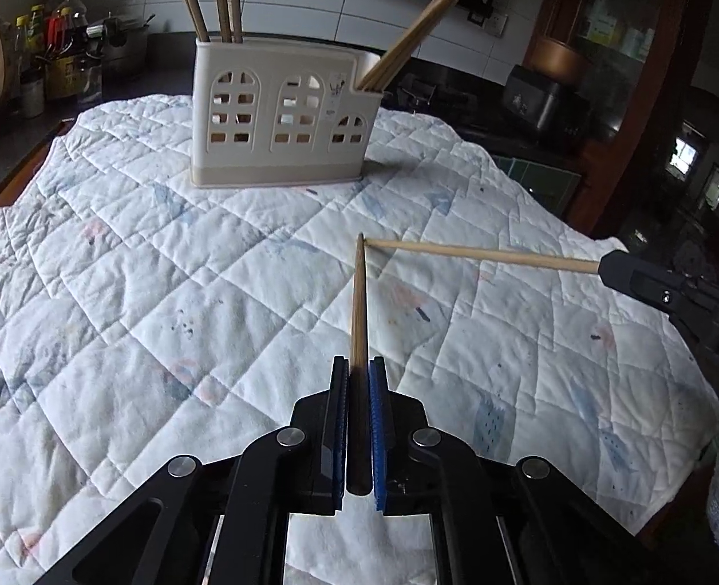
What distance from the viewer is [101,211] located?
251 millimetres

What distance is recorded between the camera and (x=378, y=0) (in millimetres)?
884

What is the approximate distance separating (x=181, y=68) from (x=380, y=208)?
927 millimetres

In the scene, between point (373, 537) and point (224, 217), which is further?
point (224, 217)

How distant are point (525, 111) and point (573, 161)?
0.820 feet

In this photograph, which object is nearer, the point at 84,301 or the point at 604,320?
the point at 84,301

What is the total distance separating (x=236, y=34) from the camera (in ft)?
0.70

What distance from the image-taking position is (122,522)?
4.7cm

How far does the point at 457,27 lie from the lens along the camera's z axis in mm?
1017

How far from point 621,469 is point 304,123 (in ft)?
1.29

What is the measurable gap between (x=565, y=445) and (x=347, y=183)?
1.072 feet

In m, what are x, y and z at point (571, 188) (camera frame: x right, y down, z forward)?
(0.758, -0.366, 1.061)

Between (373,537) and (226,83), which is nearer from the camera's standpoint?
(373,537)

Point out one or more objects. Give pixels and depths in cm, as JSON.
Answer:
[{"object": "quilted cloth", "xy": [138, 309], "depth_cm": 19.4}, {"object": "white utensil holder", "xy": [283, 119], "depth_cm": 29.3}]

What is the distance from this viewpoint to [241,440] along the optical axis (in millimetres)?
156

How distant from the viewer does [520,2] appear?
95.7 cm

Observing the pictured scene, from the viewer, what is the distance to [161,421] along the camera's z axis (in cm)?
15.0

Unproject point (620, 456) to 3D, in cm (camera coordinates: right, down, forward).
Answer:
(18.9, 12.1, 18.4)
